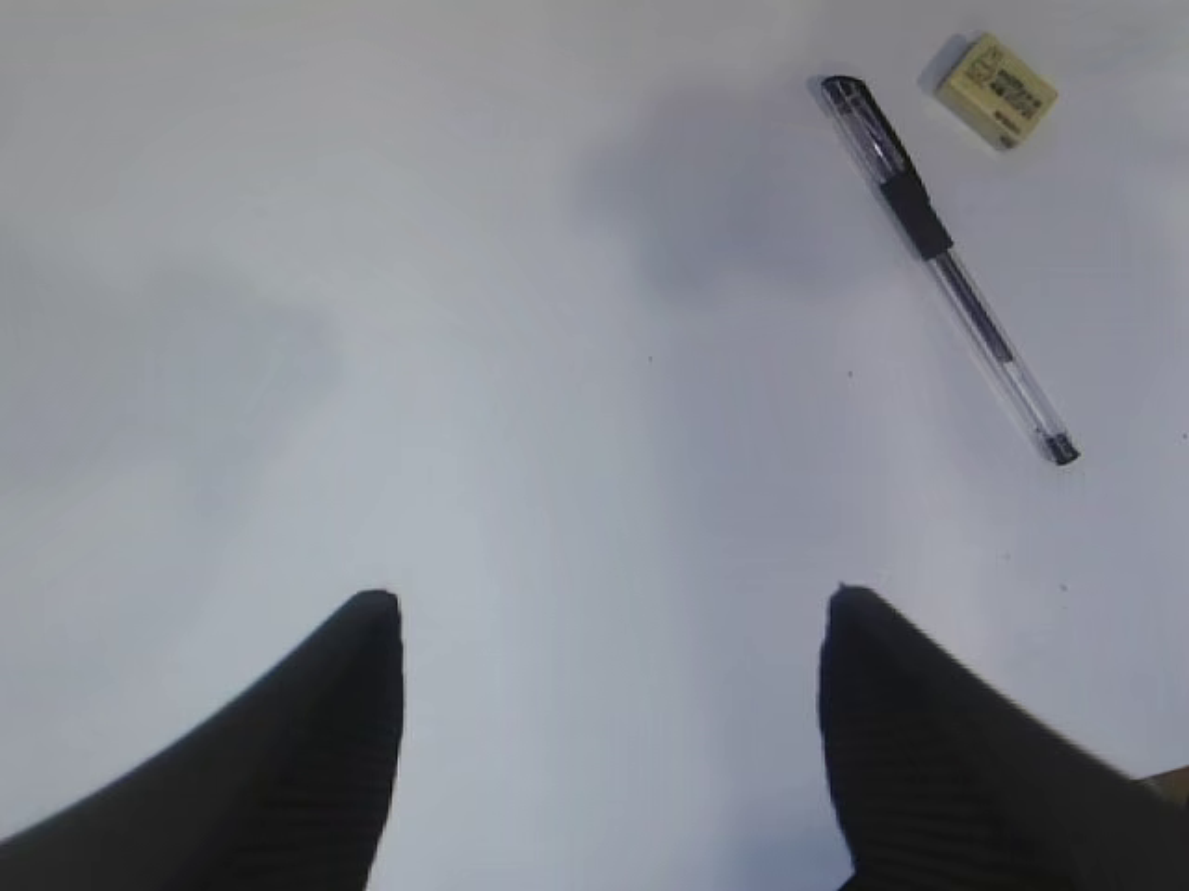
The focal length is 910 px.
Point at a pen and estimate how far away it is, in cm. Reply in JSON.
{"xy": [948, 270], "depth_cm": 30.8}
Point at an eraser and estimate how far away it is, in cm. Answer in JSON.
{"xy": [998, 90], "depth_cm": 29.9}
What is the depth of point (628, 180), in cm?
30.1
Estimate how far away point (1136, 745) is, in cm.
31.7
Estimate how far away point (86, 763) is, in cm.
29.1
